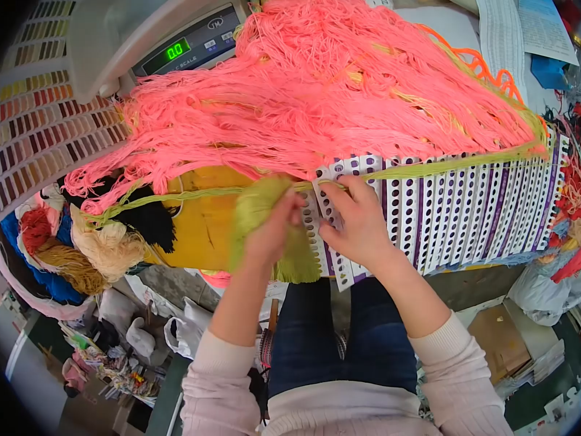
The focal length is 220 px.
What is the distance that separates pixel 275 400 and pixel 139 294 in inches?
70.80

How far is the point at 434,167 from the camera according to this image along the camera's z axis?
0.232 meters

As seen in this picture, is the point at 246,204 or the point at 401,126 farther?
the point at 246,204

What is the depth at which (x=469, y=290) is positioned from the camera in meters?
1.123

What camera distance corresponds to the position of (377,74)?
20.2 centimetres

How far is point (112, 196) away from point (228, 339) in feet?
0.939

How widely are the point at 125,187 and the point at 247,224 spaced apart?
0.237 meters

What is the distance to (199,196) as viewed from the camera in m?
0.347

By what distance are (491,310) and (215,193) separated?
2.072 metres

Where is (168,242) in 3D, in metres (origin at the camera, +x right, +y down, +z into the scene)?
(-0.241, 0.049, 0.393)

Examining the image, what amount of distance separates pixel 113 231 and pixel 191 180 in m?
0.204

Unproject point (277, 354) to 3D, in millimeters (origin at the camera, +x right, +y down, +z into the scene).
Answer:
(-36, 313, 445)

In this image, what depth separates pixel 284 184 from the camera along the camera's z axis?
0.272 meters

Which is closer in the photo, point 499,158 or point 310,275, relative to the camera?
point 499,158

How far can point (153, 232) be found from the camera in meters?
0.372

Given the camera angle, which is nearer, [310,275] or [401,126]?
[401,126]

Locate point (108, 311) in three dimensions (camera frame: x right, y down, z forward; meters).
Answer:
(-1.584, 0.802, 1.307)

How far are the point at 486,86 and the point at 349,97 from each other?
22.0 centimetres

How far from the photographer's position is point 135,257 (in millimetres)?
394

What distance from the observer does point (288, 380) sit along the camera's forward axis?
15.20 inches

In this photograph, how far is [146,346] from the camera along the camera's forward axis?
48.11 inches
